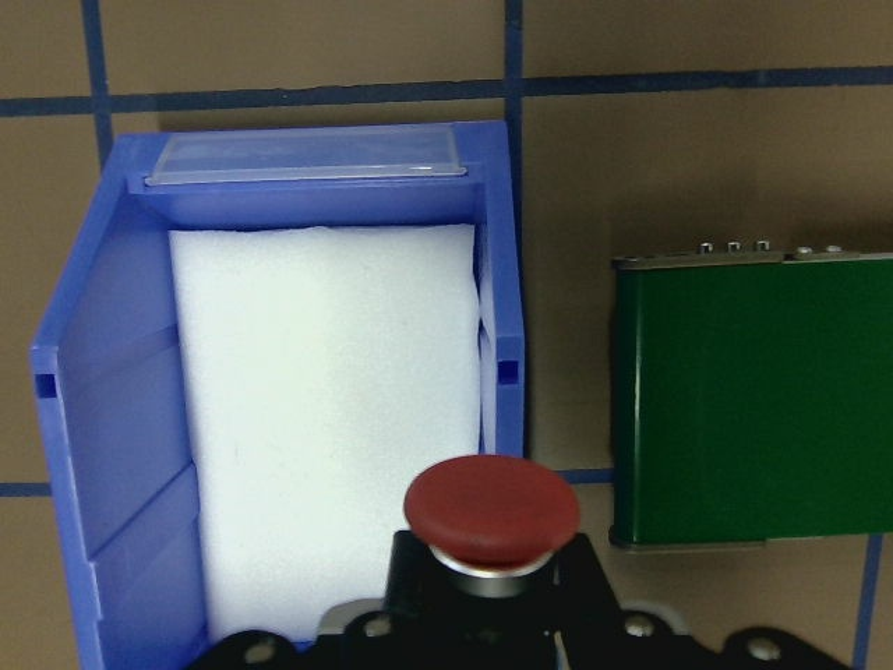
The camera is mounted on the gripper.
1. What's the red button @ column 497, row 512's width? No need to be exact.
0.04 m
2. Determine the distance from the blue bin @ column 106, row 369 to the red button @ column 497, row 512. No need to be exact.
0.24 m
